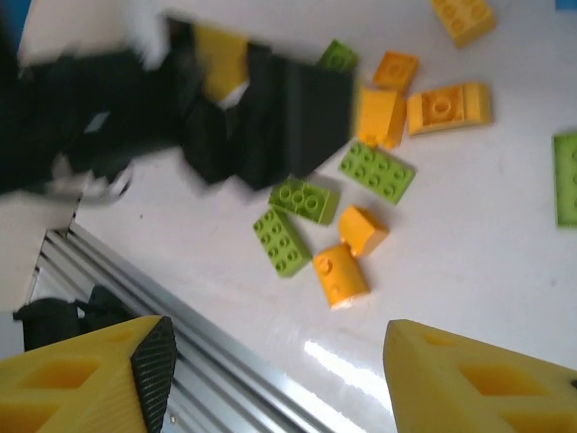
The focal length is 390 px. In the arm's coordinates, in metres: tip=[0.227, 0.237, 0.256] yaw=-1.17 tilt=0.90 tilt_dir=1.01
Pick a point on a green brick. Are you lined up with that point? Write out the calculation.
Green brick: at (291, 242)
Spot straight below the gripper: (468, 303)
Error right in the picture ~ -0.145 m
Error up in the picture ~ 0.053 m
Picture right, in the arm's axes = (cos(yaw), sin(yaw)) = (cos(-1.17), sin(-1.17)) = (0.390, -0.921)
Picture up, in the arm's axes = (-sin(yaw), cos(yaw)) = (0.921, 0.390)
Move = error right * picture right + error up * picture up = -0.145 * (0.390, -0.921) + 0.053 * (0.921, 0.390) = (-0.008, 0.154) m
New position = tip + move = (0.227, 0.237) + (-0.008, 0.154) = (0.219, 0.391) m
Length of the move = sqrt((-0.008)**2 + 0.154**2) = 0.154 m
Lined up (within 0.02 m)? 0.154 >= 0.02, so no
